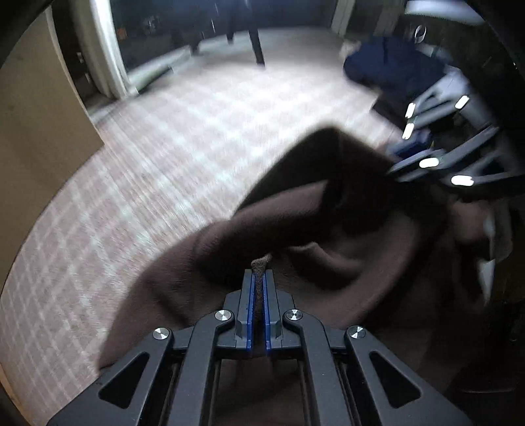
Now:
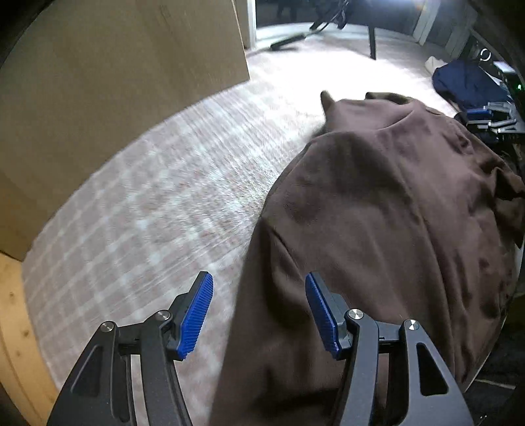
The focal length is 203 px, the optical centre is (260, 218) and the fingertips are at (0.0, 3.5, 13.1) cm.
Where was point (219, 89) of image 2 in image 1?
[79, 164]
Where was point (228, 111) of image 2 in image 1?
[82, 193]
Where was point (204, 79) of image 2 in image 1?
[65, 159]
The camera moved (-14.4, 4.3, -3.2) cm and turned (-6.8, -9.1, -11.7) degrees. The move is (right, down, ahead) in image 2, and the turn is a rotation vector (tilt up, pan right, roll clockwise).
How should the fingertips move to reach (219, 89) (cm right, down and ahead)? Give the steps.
In image 1: (79, 164)
Lens distortion: too large to triangulate
Estimated depth ≈ 23.3 cm
Right of the camera ≈ -5.7 cm
Down from the camera ≈ -17.7 cm
Offset = (right, down, depth) − fingertips = (-5.7, -17.7, 23.3) − (0.0, 3.5, 13.1) = (-5.7, -21.2, 10.2) cm
Would the fingertips close on that exact spot? no
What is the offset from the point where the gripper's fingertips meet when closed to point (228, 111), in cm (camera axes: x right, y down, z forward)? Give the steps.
In image 1: (82, 193)
Lens distortion: too large to triangulate
Estimated depth ≈ 24.2 cm
Right of the camera ≈ -4.3 cm
Down from the camera ≈ -14.2 cm
Offset = (right, down, depth) − fingertips = (-4.3, -14.2, 24.2) − (0.0, 3.5, 13.1) = (-4.3, -17.7, 11.1) cm
Would the fingertips close on that exact spot? no
